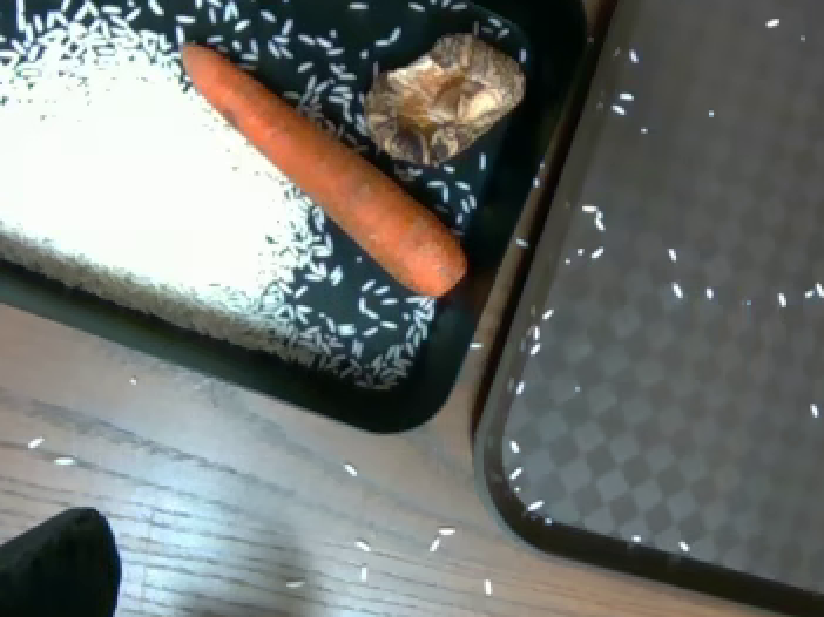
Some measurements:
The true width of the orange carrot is 2.2 cm.
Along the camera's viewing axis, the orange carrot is 28.9 cm out.
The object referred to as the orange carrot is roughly 13.0 cm long.
